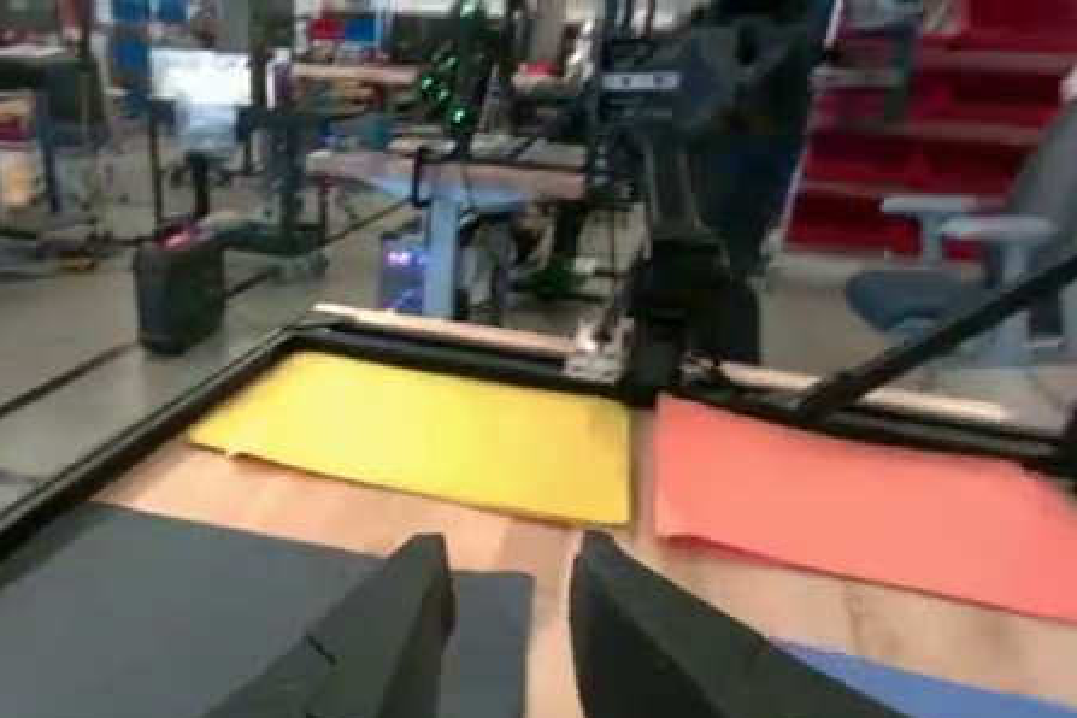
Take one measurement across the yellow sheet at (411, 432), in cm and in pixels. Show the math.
True size ≈ 34.5 cm
Endpoints: (227, 403), (630, 467)
Size in the image = √((630 − 227)² + (467 − 403)²) = 408 px
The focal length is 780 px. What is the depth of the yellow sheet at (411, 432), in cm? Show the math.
Depth = focal length × true size ÷ size in the image = 780 × 34.5 ÷ 408 = 66.0 cm
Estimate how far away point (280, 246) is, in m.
3.829
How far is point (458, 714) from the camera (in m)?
0.378
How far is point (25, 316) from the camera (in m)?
3.350
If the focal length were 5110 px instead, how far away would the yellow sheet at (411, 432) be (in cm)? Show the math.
Depth = focal length × true size ÷ size in the image = 5110 × 34.5 ÷ 408 = 432.1 cm
